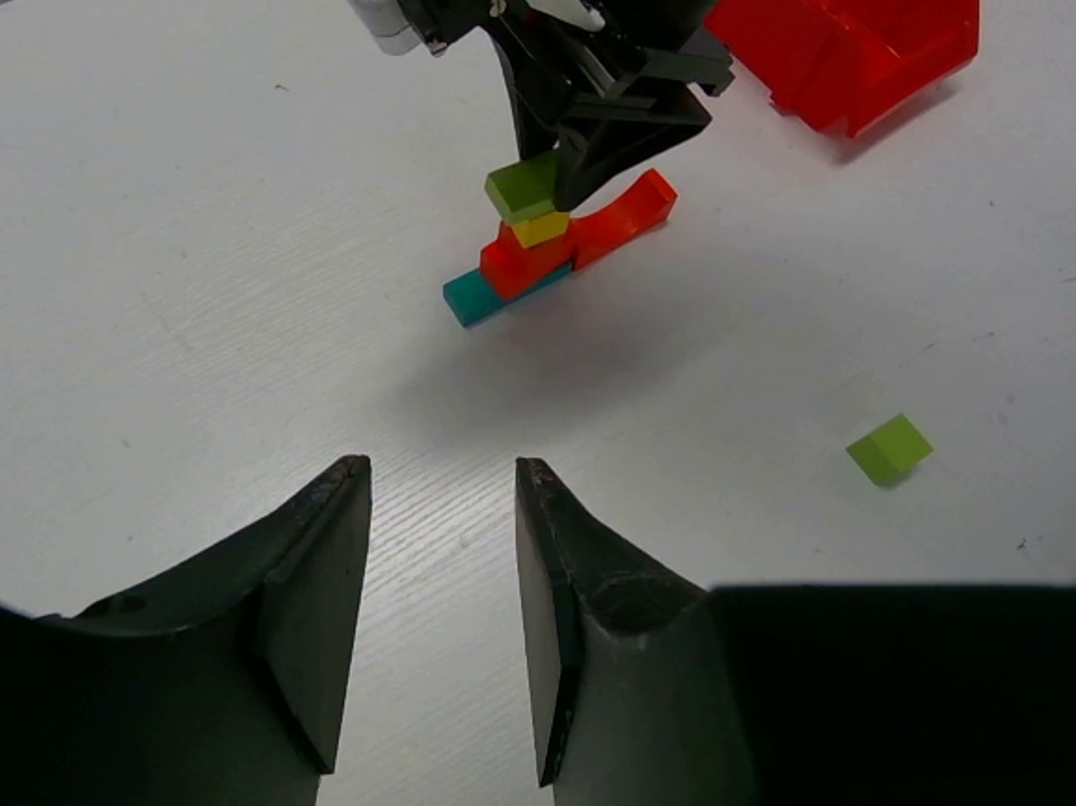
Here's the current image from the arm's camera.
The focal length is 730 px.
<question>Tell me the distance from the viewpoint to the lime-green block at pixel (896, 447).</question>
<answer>38 centimeters</answer>
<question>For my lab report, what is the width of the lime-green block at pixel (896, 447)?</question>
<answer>3 centimeters</answer>
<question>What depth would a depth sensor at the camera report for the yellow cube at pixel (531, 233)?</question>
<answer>36 centimeters</answer>
